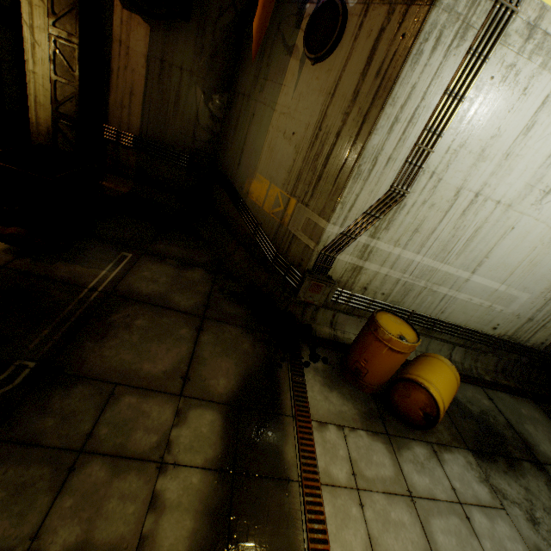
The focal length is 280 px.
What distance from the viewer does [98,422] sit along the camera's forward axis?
2.87 metres

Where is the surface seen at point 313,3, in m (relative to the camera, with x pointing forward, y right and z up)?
(4.50, 0.63, 4.43)

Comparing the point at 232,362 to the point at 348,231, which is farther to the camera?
the point at 348,231

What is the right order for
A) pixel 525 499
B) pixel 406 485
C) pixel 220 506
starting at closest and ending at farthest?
pixel 220 506, pixel 406 485, pixel 525 499

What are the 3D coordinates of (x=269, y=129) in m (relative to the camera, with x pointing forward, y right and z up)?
(5.50, -0.11, 2.91)

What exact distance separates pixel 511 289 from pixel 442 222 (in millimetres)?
2309

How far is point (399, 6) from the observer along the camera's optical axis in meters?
3.51

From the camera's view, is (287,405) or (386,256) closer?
(287,405)

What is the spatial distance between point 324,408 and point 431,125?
14.1ft

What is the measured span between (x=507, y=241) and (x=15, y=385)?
7309 mm

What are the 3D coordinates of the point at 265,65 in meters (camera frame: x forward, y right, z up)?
(5.46, -0.20, 4.16)

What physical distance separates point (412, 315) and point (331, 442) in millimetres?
3209

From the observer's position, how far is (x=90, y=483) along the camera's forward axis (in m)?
2.46

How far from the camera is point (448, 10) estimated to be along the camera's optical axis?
3.25 m

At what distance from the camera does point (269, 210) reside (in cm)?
566

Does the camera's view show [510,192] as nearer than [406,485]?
No

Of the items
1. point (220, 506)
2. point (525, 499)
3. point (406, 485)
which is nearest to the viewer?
point (220, 506)

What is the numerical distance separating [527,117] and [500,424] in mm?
5178

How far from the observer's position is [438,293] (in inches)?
213

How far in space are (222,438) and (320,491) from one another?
1.23m

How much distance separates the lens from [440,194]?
14.4ft

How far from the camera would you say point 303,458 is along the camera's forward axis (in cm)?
329

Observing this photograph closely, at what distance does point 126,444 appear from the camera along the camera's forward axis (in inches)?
110
